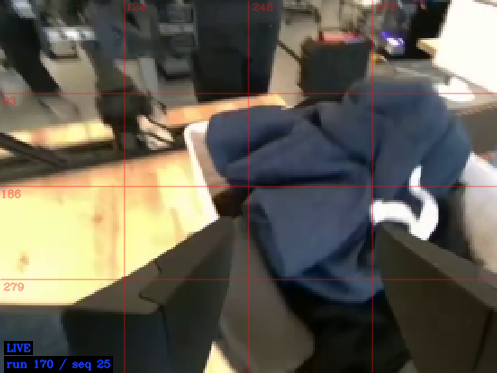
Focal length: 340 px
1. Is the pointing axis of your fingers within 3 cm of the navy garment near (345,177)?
No
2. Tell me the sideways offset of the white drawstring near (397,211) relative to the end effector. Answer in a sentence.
The left/right displacement of the white drawstring near (397,211) relative to the tool tip is 8.3 cm to the right.
